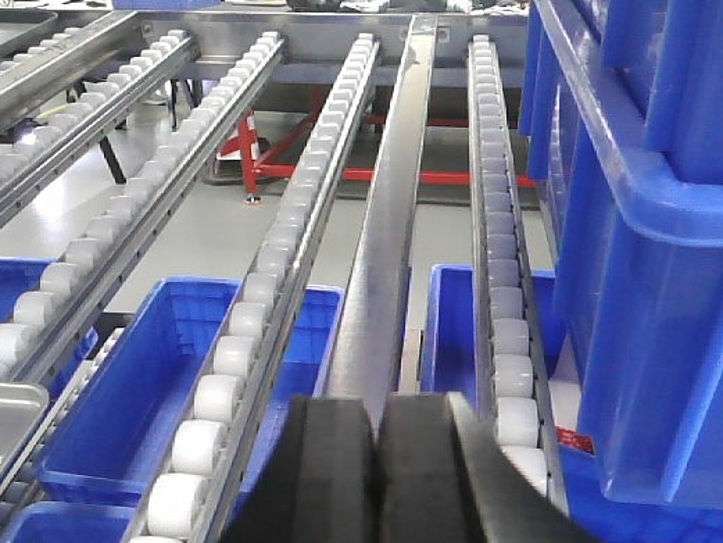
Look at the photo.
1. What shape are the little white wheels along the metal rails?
They are short, rounded cylinders.
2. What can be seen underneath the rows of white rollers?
Blue plastic bins are sitting below the rollers.
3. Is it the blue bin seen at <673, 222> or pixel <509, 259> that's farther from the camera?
pixel <509, 259>
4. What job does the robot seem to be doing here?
Probably handling bins on a roller rack
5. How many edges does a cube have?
A cube has twelve edges.
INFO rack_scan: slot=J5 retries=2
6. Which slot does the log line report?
J5
